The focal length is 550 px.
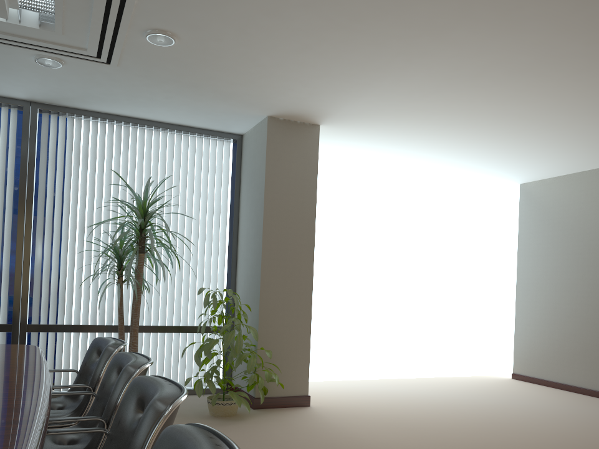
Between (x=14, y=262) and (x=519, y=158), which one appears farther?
(x=519, y=158)

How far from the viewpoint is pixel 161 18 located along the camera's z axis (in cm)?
387

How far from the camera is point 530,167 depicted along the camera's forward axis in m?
7.54

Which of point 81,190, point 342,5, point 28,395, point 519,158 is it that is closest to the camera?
point 28,395

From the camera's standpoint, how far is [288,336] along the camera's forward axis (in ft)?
18.8

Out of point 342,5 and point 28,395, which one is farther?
point 342,5

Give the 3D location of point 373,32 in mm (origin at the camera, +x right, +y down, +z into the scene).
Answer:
(504, -1308, 3908)

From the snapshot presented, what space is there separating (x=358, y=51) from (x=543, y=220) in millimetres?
5203

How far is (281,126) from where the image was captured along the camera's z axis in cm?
590

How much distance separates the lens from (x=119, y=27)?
400cm

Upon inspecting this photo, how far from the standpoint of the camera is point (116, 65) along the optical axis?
4.66m

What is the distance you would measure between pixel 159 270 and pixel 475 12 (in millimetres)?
4155

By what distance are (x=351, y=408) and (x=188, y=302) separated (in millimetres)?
2183

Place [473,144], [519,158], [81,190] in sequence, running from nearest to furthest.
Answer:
[81,190], [473,144], [519,158]

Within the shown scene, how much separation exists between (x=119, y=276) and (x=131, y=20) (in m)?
2.40

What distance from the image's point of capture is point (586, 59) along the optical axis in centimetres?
417

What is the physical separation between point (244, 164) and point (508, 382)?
505 cm

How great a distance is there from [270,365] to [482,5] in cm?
378

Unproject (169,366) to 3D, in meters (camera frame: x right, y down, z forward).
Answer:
(-1.48, 1.61, 6.12)

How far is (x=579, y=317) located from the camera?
24.2 ft

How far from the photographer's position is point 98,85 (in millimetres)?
5187

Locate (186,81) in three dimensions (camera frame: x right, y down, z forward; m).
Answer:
(-0.99, -1.25, 5.00)

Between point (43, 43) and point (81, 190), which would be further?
point (81, 190)
